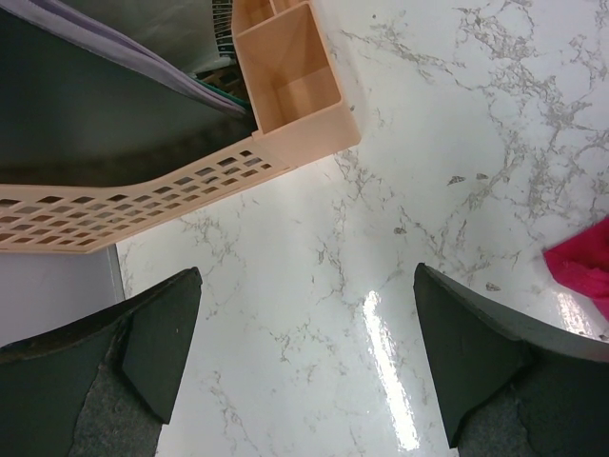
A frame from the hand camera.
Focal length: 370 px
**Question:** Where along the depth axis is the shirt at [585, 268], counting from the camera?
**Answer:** Around 26.8 centimetres.

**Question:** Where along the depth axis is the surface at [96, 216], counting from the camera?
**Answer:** Around 31.8 centimetres.

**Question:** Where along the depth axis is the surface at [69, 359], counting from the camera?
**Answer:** Around 6.9 centimetres.

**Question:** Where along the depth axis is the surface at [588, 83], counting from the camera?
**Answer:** Around 29.0 centimetres.

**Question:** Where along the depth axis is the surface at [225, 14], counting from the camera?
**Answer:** Around 23.4 centimetres.

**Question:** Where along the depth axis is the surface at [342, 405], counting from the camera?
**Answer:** Around 32.2 centimetres.

